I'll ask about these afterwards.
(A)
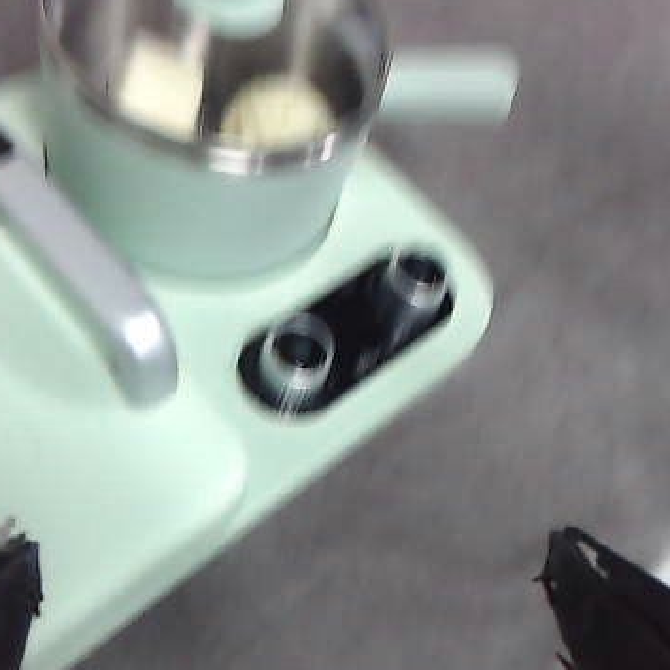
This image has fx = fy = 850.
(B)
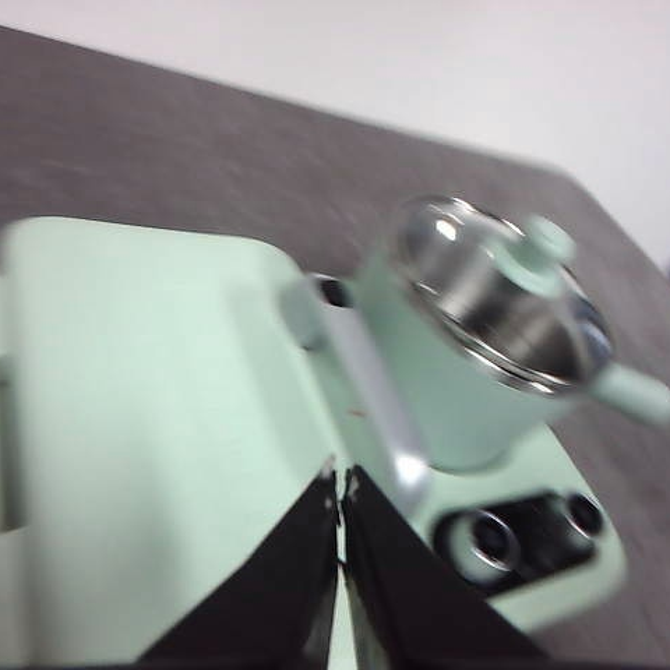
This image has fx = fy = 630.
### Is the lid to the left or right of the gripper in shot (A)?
Left

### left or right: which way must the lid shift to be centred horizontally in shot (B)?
Left

